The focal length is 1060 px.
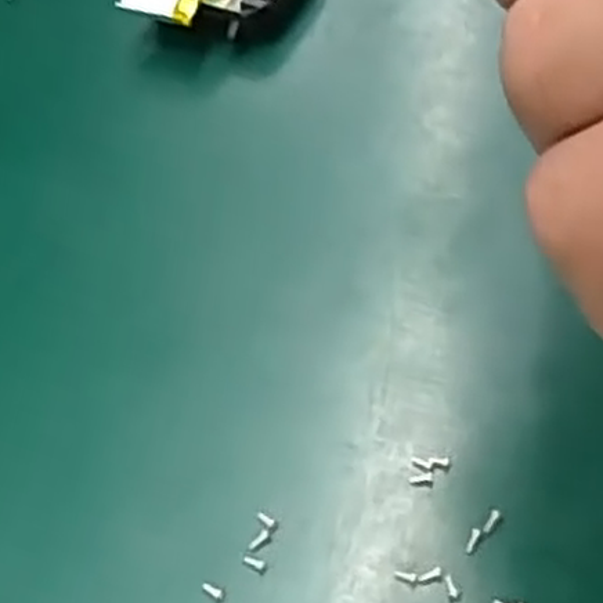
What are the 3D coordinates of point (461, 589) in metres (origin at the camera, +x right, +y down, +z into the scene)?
(0.029, 0.052, 0.193)

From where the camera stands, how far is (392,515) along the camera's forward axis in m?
0.203

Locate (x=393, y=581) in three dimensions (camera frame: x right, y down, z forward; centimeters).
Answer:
(1.7, 5.1, 19.5)

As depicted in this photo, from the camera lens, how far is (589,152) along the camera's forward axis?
115 millimetres

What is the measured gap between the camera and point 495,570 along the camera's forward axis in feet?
0.638

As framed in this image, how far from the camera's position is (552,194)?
0.392ft

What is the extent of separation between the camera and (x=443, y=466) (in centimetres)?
20.7

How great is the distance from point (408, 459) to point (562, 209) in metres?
0.100

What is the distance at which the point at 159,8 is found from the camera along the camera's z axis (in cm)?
27.3

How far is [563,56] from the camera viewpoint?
0.115m

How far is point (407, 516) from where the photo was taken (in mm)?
202

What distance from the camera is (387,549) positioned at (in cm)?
19.9

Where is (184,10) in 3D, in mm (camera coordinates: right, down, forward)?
(-30, -75, 272)
